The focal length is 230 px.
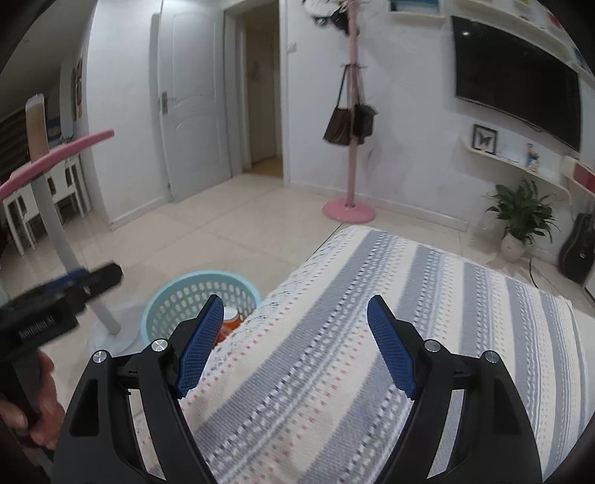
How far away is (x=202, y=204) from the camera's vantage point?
180.2 cm

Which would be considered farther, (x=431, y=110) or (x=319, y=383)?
(x=431, y=110)

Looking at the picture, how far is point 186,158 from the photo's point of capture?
183.5 cm

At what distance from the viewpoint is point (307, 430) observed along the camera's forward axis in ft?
0.602

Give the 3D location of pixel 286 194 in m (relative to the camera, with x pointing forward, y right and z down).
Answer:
(1.901, -0.094, -0.400)

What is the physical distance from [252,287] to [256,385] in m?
0.261

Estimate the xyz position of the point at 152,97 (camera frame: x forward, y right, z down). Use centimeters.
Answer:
(135.4, -123.1, -122.2)

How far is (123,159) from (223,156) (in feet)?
3.517

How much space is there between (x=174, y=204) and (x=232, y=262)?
1145 mm

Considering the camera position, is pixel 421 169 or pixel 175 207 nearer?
pixel 421 169

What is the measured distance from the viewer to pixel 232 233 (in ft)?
4.489

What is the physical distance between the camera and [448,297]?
338 mm

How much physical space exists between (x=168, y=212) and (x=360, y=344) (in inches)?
74.31

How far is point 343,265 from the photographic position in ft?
1.385

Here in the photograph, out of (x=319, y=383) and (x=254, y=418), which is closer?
(x=254, y=418)

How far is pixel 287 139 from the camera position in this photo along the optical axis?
1821 millimetres

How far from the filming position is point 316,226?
1413mm
